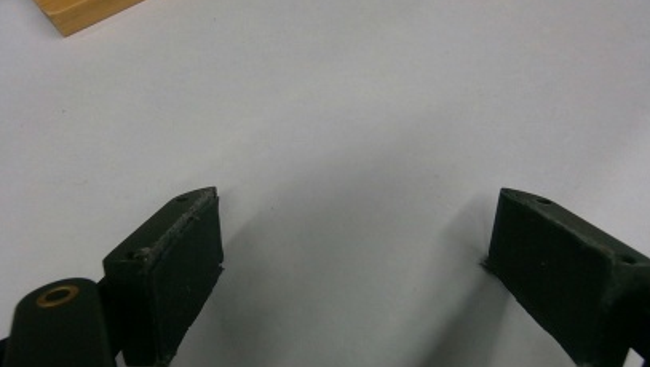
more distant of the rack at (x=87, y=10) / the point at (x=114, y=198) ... the rack at (x=87, y=10)
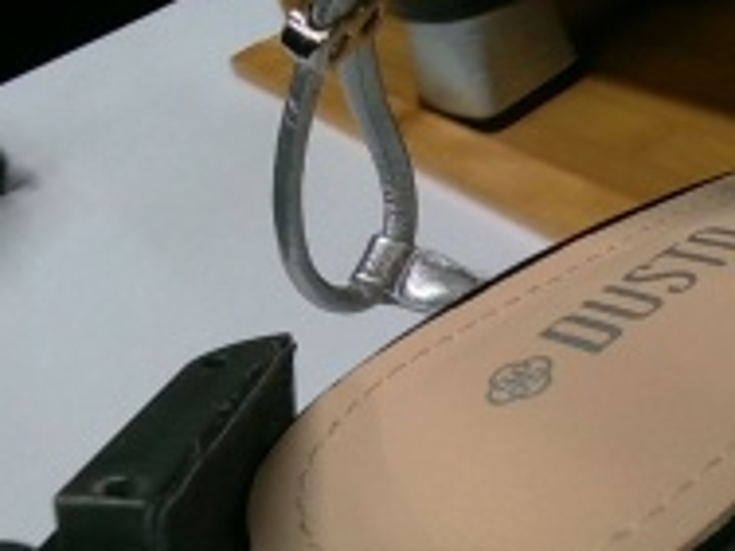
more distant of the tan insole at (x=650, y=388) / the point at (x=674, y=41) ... the point at (x=674, y=41)
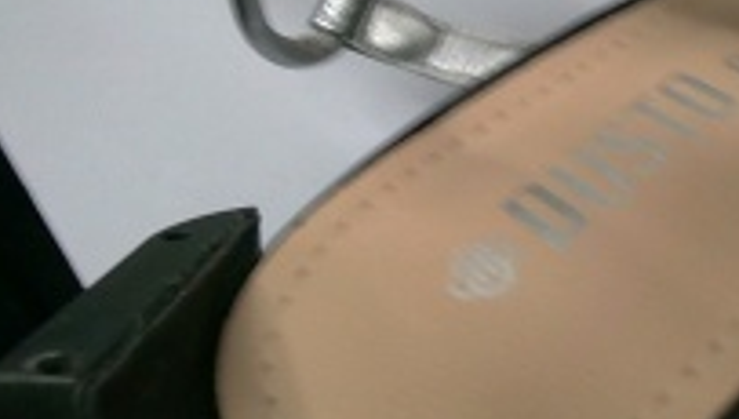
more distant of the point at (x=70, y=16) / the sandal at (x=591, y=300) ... the point at (x=70, y=16)
